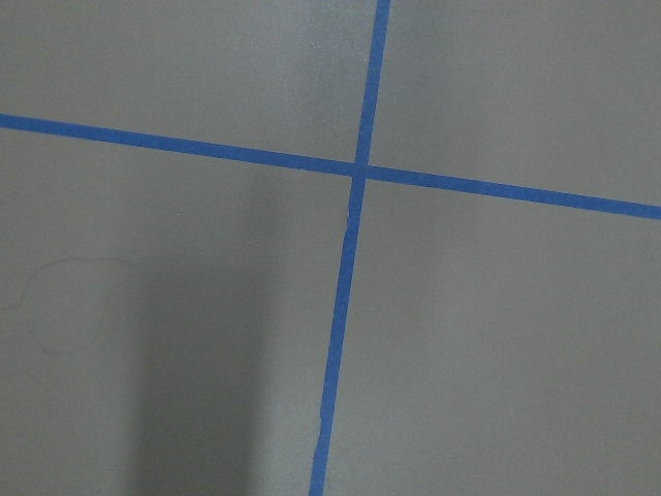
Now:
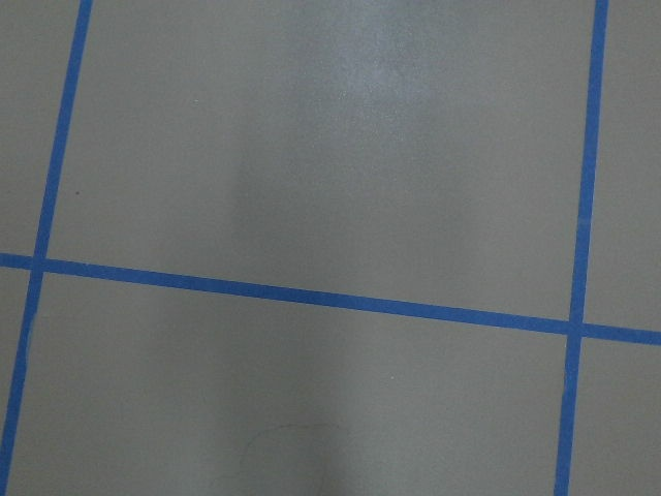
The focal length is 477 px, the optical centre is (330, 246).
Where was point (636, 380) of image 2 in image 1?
[416, 221]
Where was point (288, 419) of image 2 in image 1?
[71, 253]
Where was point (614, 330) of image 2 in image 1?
[397, 172]
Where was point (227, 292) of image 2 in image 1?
[13, 127]
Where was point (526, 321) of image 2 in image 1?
[312, 162]
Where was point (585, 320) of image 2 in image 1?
[370, 163]
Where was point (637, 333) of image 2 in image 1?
[420, 176]
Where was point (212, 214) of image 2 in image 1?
[0, 48]
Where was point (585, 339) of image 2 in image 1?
[369, 181]
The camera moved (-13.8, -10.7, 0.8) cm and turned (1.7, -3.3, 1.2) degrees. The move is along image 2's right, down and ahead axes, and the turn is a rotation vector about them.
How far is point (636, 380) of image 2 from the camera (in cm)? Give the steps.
Match in image 1: (416, 221)
Lens distortion: small
Corrected for the turn = (416, 221) rotated by (-1.7, 3.3, -1.2) degrees = (444, 233)
Parallax in x = 444 − 636 = -192 px
Pixels from centre = 444 − 330 = 114 px
Depth = (focal length × move right − pixels from centre × move ahead) / parallax = (477 × (-13.8) − 114 × 0.8) / (-192) = (-6582.6 − 91.2) / (-192) = -6673.8 / (-192) = 34.8 cm
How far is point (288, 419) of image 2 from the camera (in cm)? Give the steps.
Match in image 1: (71, 253)
Lens distortion: small
Corrected for the turn = (71, 253) rotated by (-1.7, 3.3, -1.2) degrees = (106, 272)
Parallax in x = 106 − 288 = -182 px
Pixels from centre = 106 − 330 = -224 px
Depth = (focal length × move right − pixels from centre × move ahead) / parallax = (477 × (-13.8) − (-224) × 0.8) / (-182) = (-6582.6 − (-179.2)) / (-182) = -6403.4 / (-182) = 35.2 cm
